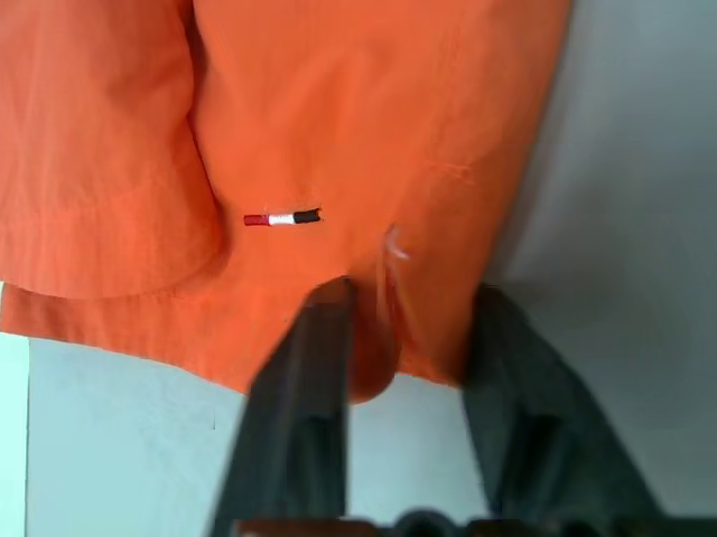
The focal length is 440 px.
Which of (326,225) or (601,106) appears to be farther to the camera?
(326,225)

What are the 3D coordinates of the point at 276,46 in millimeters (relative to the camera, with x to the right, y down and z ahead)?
(-21, -60, 118)

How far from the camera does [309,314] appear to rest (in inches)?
3.06

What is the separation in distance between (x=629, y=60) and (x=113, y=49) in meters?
0.134

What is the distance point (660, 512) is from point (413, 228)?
0.055 metres

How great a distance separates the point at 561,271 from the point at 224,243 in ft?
0.340

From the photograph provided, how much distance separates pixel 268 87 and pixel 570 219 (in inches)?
3.39

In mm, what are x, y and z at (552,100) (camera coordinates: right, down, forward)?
(37, -32, 83)

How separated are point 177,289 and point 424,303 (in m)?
0.112

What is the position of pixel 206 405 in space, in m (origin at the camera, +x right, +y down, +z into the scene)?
(-0.057, 0.052, 0.169)

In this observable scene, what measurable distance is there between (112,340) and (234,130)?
10.2cm

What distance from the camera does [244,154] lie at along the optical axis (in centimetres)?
13.3

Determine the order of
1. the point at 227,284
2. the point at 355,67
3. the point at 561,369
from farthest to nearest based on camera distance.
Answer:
1. the point at 227,284
2. the point at 355,67
3. the point at 561,369

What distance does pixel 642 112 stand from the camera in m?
0.078

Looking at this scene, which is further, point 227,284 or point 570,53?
point 227,284

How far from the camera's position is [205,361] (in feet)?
0.522

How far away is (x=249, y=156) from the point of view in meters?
0.131

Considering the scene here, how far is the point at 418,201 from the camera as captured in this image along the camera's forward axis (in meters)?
0.076

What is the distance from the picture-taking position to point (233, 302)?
0.150m

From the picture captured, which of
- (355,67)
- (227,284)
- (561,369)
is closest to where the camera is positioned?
(561,369)

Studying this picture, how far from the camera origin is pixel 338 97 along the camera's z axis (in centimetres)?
11.0

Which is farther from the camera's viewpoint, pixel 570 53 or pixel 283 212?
pixel 283 212

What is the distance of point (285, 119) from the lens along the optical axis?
0.396ft
